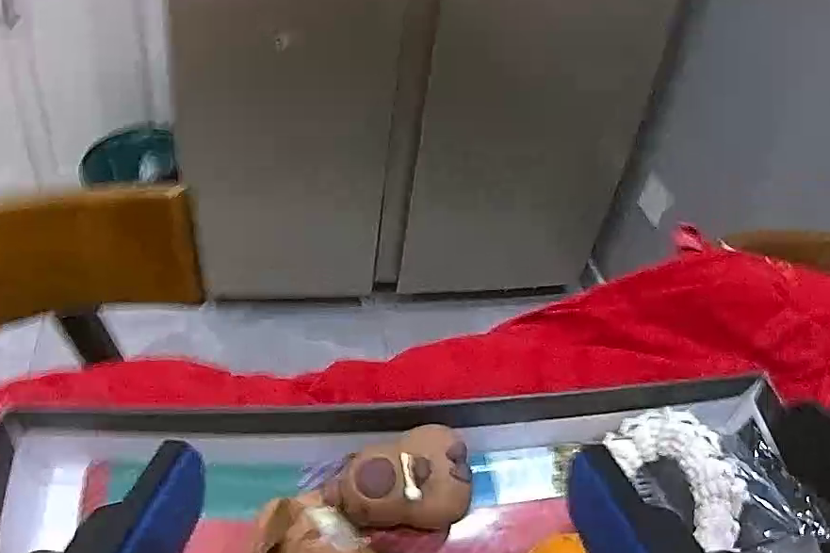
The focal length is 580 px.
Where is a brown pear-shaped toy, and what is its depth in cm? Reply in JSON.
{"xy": [418, 478], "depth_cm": 17.5}
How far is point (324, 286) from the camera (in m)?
1.278
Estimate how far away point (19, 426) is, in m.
0.173
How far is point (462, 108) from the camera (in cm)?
100.0
